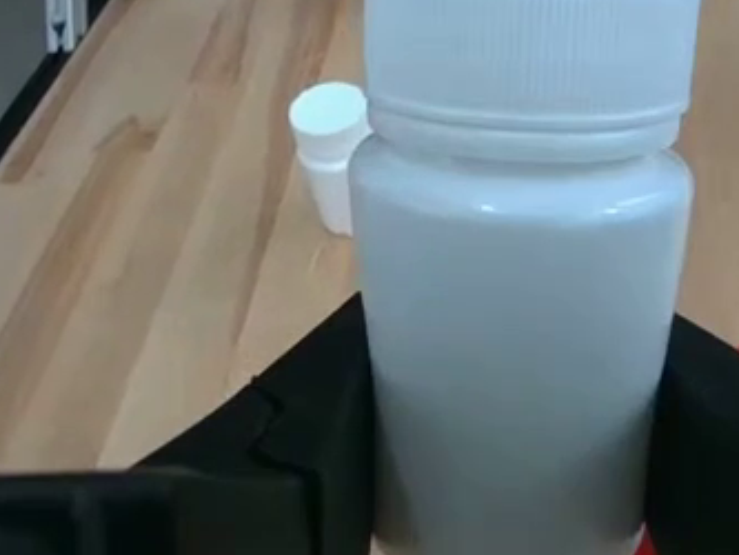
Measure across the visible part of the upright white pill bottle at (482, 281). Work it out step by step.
Actual span ≈ 3.3 cm
Endpoints: (358, 277), (678, 289)
Apparent span = √((678 - 358)² + (289 - 277)²) = 320 px
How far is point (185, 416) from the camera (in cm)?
30.9
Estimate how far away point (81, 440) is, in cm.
30.6
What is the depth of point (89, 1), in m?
0.541
